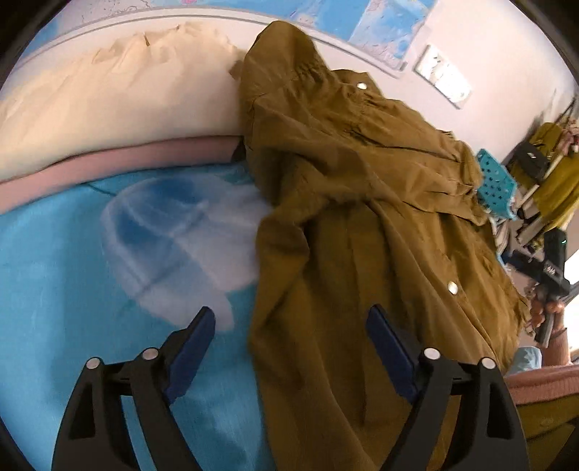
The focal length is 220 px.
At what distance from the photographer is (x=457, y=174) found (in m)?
0.296

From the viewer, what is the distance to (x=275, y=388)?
0.349 ft

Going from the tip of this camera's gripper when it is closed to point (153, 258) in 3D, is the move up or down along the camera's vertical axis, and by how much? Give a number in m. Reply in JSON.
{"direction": "up", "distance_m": 0.028}

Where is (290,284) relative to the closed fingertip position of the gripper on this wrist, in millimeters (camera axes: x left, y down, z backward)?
(0, -13, -2)

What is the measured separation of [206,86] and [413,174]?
23.4 centimetres

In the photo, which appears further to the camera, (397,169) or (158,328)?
(397,169)

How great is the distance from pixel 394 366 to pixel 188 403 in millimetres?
104

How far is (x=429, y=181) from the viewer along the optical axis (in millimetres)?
234

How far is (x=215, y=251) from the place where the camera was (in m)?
0.146

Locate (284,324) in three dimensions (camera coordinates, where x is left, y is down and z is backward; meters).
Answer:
(0.003, 0.044, -0.123)

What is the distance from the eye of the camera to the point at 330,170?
15.2 centimetres

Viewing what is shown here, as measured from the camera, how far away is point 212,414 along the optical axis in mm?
90

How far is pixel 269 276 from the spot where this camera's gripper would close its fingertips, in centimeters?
2.2

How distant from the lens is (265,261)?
0.461 feet

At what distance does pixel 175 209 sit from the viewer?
5.97 inches

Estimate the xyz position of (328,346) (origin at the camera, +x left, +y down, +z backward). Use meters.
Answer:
(-0.023, 0.058, -0.122)

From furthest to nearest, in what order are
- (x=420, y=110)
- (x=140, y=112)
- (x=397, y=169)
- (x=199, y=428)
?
(x=420, y=110)
(x=397, y=169)
(x=140, y=112)
(x=199, y=428)

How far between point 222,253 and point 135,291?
65 mm

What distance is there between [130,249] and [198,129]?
108 millimetres

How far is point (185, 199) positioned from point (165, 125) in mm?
64

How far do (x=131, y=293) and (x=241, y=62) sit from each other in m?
0.219

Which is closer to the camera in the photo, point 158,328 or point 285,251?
point 158,328

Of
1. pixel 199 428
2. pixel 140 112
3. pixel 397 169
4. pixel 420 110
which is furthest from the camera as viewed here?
pixel 420 110

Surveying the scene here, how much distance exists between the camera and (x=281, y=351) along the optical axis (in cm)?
11.6

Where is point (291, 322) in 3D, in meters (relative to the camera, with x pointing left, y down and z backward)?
(-0.001, 0.043, -0.123)

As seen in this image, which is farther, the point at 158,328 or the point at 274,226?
the point at 274,226

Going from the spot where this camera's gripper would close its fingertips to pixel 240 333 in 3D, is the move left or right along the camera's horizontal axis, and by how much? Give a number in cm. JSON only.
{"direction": "left", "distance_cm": 2.9}
